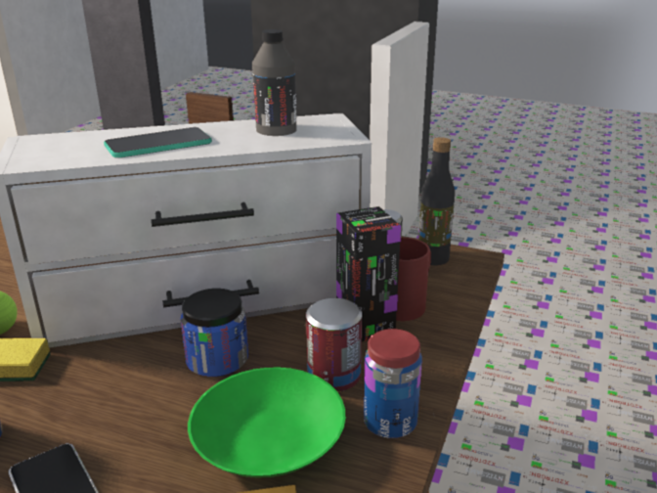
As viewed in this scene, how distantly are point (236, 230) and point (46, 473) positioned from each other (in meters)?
0.397

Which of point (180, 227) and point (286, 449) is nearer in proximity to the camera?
point (286, 449)

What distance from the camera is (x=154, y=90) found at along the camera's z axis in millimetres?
2178

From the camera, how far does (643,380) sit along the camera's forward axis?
6.795 ft

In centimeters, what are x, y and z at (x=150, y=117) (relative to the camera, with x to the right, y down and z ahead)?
(-57.7, -41.7, 219.8)

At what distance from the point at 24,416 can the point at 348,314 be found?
0.433m

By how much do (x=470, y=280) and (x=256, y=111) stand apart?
0.474 metres

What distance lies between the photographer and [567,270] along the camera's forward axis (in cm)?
270.7

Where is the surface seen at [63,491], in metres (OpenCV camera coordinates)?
(-0.293, 0.271, 0.754)

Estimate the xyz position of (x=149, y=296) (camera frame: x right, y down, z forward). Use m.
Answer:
(-0.264, 0.074, 0.998)

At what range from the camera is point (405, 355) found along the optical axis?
773 millimetres

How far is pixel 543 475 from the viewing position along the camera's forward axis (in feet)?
5.691

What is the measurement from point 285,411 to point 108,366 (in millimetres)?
279

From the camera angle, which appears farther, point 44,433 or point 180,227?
point 180,227

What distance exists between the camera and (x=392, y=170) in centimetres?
261.2

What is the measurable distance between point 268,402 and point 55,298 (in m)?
0.343

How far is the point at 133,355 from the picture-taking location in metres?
0.987

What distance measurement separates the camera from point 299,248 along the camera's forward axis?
1027 millimetres

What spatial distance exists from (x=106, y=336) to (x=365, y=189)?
0.451 m

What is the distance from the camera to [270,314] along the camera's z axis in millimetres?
1079
